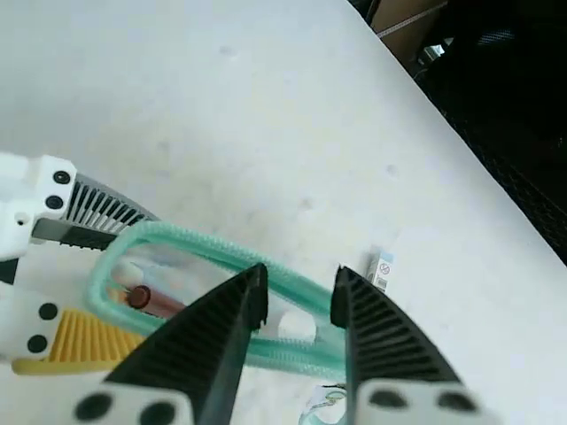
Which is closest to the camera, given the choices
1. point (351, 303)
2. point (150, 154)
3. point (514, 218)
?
point (351, 303)

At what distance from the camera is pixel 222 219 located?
352 millimetres

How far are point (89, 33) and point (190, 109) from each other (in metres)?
0.118

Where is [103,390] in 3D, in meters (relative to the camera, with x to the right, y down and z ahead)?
(-0.036, 0.034, 0.077)

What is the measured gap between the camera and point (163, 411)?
0.239 feet

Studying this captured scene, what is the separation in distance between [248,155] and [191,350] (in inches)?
11.96

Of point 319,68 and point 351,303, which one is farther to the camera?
point 319,68

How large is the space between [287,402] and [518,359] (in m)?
0.239

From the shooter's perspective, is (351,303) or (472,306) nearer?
(351,303)

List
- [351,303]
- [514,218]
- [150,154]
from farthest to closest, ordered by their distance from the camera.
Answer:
[514,218], [150,154], [351,303]

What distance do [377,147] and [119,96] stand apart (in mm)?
263

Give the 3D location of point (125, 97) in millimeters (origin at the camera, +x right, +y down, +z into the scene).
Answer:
(-152, -105, 366)

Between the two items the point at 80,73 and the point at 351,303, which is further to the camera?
the point at 80,73

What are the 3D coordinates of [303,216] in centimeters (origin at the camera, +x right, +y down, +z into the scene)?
(1.1, 0.3, 37.8)

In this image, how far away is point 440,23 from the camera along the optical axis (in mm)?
1387

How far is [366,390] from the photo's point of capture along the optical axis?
0.078 m

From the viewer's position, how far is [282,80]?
0.429 metres

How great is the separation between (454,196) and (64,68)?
0.408m

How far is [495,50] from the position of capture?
0.552 meters

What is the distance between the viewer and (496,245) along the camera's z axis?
436mm

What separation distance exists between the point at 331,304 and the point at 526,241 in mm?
411

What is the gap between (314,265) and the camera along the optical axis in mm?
363

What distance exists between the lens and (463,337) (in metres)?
0.383
